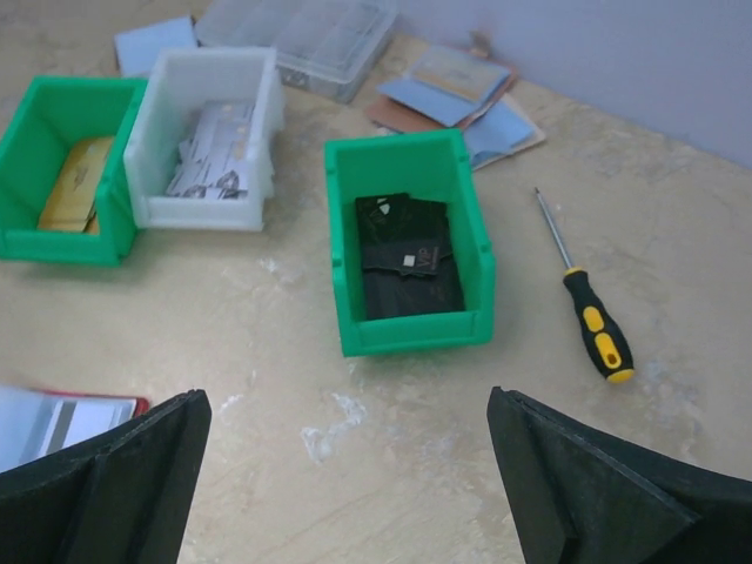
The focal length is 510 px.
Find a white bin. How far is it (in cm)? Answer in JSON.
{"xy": [227, 73], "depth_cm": 52.2}
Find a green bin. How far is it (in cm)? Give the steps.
Position in the image: (414, 163)
Edge pixels: (400, 135), (421, 349)
Size in pixels = √((421 - 400)² + (349 - 135)²) = 215 px
Actual size ≈ 18.4 cm
Distance from the camera = focal length × actual size / size in pixels = 510 × 18.4 / 215 = 43.6 cm
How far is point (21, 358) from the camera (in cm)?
45.0
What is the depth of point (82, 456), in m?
0.089
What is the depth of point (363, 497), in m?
0.386
